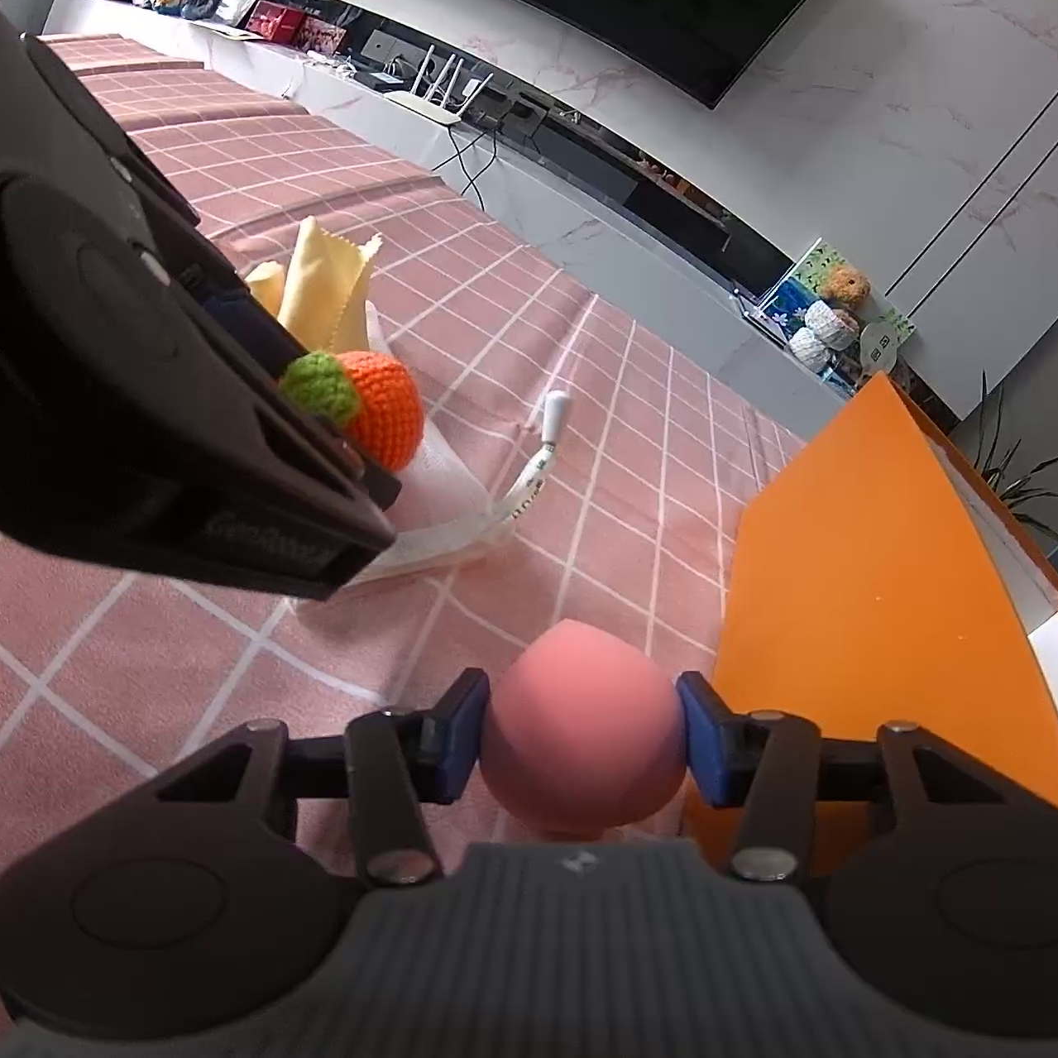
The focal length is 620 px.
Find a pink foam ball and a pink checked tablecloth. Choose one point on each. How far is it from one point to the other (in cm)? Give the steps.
Pink foam ball: pixel (582, 744), depth ≈ 11.1 cm
Pink checked tablecloth: pixel (636, 447), depth ≈ 33.4 cm
Difference in the image plane ≈ 9.2 cm
Depth difference = 33.4 - 11.1 = 22.3 cm
Distance = sqrt(difference in the image plane^2 + depth difference^2) = sqrt(9.2^2 + 22.3^2) = 24.1 cm
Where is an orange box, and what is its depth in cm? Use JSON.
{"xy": [884, 612], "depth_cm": 15.8}
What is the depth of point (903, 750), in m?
0.078
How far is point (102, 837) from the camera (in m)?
0.050
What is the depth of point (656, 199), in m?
1.447
